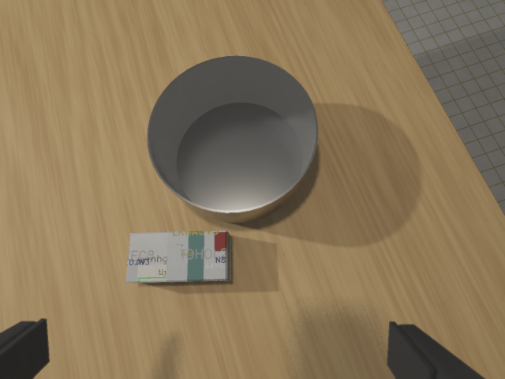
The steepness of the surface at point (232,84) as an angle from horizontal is 86 deg.
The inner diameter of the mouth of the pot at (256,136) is 107 millimetres.
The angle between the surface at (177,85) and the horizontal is 89 deg.
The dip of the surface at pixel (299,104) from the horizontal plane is 88 deg.
